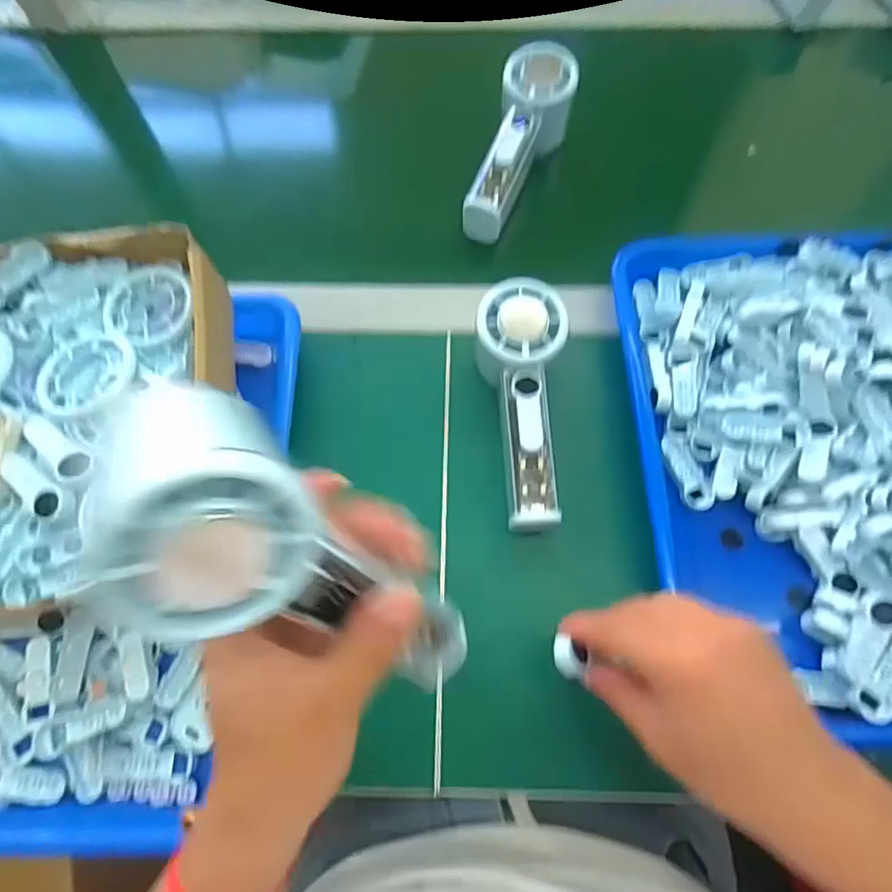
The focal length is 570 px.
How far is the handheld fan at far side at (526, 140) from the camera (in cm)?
46.1
